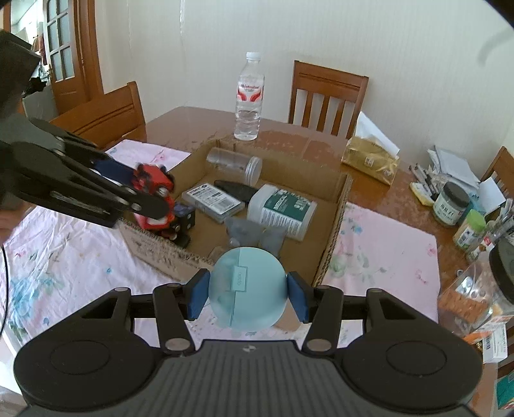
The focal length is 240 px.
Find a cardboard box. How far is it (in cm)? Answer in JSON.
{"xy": [320, 184], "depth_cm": 38.6}
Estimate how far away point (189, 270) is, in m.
0.247
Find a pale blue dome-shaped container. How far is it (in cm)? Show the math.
Location: (249, 283)
Opposite edges: (248, 247), (248, 331)
Apparent size = 331 - 247 = 84 px
Physical size: about 4.8 cm
Depth = focal length * physical size / apparent size = 240 * 4.8 / 84 = 13.7 cm
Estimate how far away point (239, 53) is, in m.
1.085
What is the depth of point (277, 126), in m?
0.638
